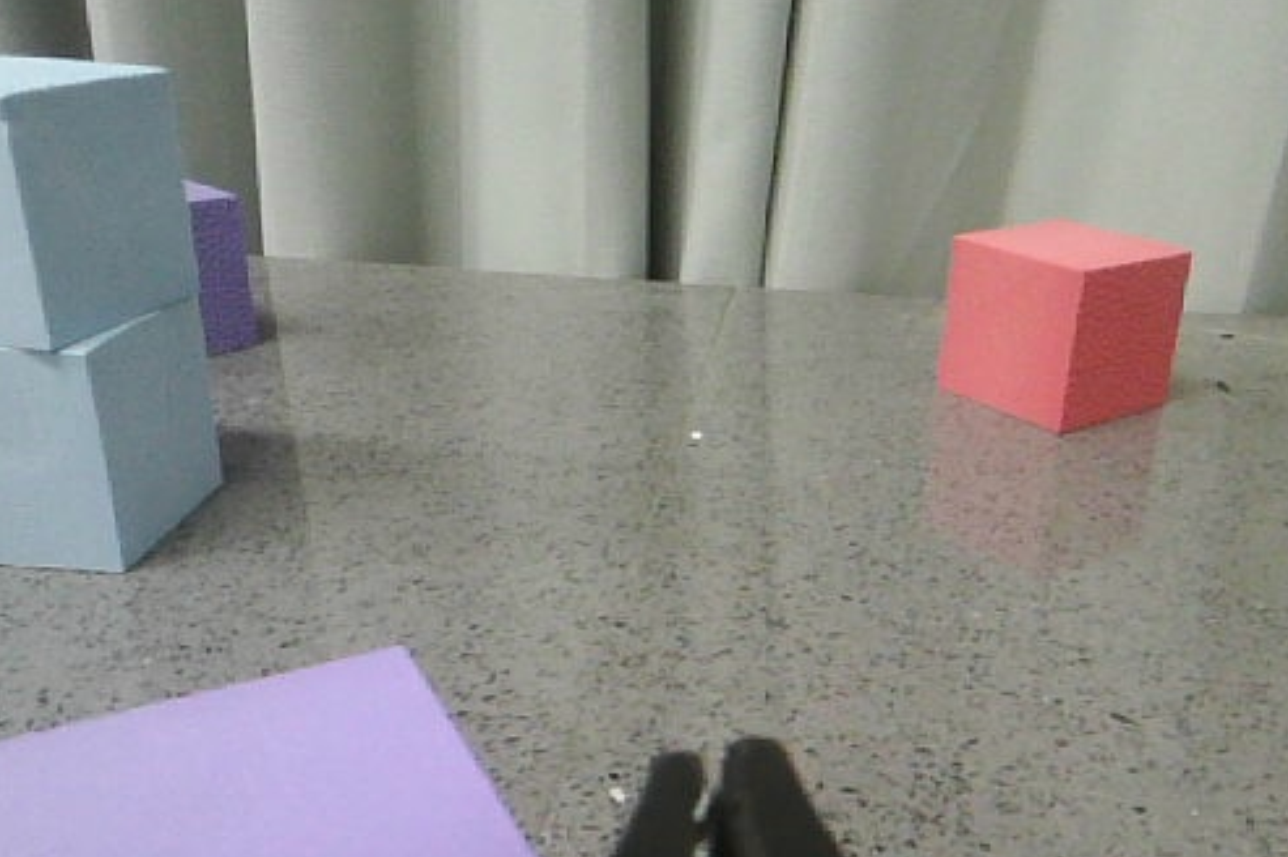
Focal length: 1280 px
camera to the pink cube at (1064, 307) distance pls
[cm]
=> 44.5 centimeters, roughly.
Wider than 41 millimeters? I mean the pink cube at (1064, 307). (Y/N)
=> Y
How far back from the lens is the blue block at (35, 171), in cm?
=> The camera is 30.4 centimeters from the blue block at (35, 171).
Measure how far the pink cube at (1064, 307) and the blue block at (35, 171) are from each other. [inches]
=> The distance is about 12.4 inches.
